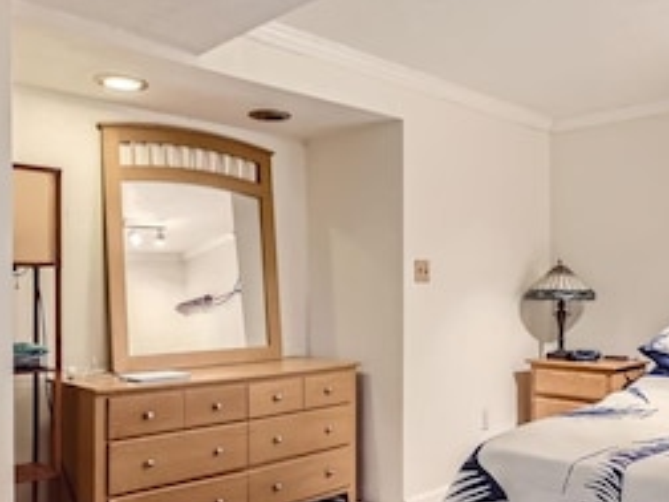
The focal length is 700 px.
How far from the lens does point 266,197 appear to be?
3934mm

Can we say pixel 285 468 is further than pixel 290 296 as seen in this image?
No

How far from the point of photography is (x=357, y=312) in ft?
12.6

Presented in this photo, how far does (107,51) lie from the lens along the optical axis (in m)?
2.74

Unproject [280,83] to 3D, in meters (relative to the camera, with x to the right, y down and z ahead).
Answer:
(-0.23, -0.72, 3.16)

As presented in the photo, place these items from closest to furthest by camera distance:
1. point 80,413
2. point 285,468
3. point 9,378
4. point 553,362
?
1. point 9,378
2. point 80,413
3. point 285,468
4. point 553,362

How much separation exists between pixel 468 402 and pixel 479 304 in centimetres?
58

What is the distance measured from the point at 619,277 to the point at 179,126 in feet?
9.12

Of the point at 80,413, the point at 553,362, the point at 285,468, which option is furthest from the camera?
the point at 553,362

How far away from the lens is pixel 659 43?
3282 mm

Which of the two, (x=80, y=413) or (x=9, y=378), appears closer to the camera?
(x=9, y=378)

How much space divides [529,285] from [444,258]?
91 centimetres

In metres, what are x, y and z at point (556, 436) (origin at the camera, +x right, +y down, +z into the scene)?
(0.76, 0.64, 2.32)

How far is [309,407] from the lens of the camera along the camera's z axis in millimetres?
3462

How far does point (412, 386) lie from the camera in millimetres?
3636

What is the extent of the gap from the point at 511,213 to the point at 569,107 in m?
0.75

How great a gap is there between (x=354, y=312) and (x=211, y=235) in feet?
2.88

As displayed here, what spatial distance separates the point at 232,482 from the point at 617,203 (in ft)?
9.50

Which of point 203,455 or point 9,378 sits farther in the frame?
point 203,455

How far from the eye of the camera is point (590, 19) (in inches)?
118

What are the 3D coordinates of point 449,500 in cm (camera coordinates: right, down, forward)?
(40, 86, 232)

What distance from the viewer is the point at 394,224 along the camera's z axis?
367 centimetres

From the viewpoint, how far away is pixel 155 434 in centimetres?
287
